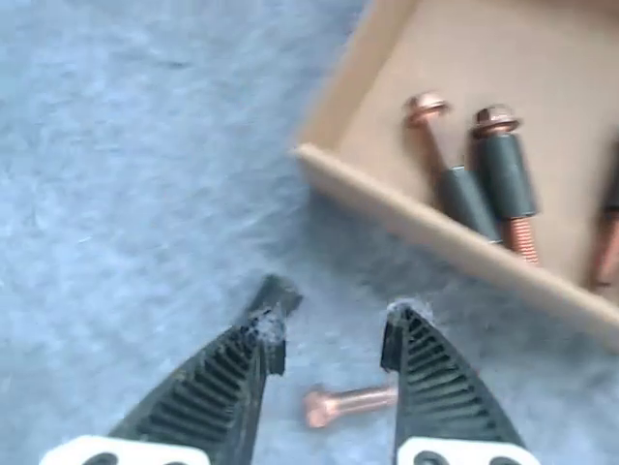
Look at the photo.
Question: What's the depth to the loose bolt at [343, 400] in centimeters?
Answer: 17.9 cm

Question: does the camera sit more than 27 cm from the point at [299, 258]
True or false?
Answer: false

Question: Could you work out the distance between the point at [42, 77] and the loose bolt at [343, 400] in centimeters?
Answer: 22.1 cm

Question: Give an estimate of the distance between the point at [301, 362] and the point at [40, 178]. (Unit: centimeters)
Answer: 15.9 cm

